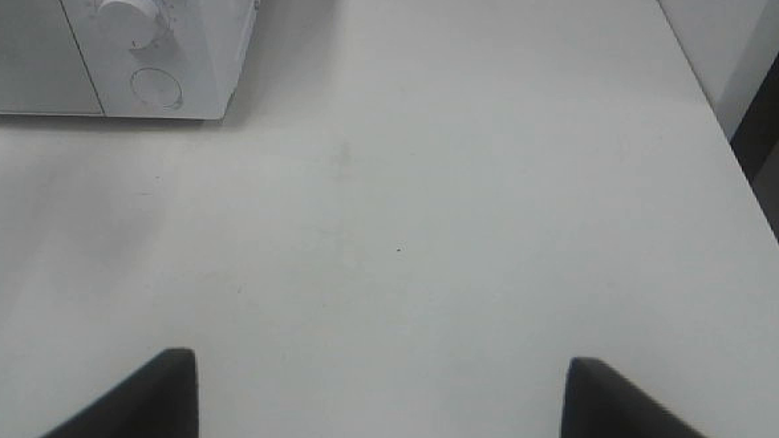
Question: Which side should I shove the microwave at (86, 24) from, left or right, so it slides out of the frame across the more distant side edge?
Answer: left

Question: From the camera's view, which way should the gripper move to get away from the round button at (130, 19): left or right?
Answer: right

